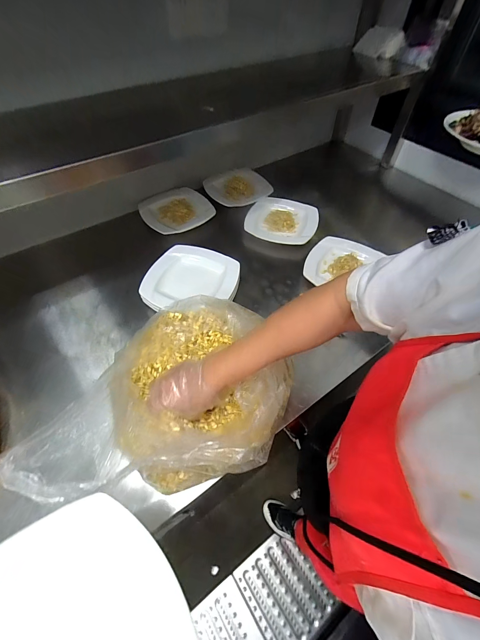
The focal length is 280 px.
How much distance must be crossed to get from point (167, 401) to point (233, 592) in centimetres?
93.5

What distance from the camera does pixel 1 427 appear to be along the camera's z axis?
498 mm

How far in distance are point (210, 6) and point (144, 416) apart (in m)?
0.729

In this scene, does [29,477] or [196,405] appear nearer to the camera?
[29,477]

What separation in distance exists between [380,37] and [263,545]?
1530mm

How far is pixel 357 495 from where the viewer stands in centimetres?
23.3

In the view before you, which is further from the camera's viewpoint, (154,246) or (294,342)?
(154,246)

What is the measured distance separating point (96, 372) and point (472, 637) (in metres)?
0.584

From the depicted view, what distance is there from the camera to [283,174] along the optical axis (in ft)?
3.101

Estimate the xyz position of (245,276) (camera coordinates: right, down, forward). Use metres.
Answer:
(0.014, -0.108, 0.702)

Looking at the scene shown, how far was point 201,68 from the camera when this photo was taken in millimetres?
714

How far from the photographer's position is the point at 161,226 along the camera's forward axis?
75.8 centimetres

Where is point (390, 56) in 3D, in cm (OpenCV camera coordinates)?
(36.1, -63.5, 67.3)

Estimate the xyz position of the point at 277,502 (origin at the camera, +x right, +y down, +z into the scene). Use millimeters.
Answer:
(139, 674, 1033)

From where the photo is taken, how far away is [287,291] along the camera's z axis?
704mm

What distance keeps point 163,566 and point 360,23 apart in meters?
1.559

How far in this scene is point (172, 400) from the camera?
0.402m

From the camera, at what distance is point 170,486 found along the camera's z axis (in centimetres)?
43.0

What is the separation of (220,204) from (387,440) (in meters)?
0.758

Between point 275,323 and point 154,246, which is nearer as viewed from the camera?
point 275,323

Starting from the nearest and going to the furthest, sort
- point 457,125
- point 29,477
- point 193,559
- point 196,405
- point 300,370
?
point 29,477, point 196,405, point 300,370, point 457,125, point 193,559

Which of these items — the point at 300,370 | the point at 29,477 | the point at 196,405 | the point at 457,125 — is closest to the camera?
the point at 29,477

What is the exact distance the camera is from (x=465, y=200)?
94.4 cm
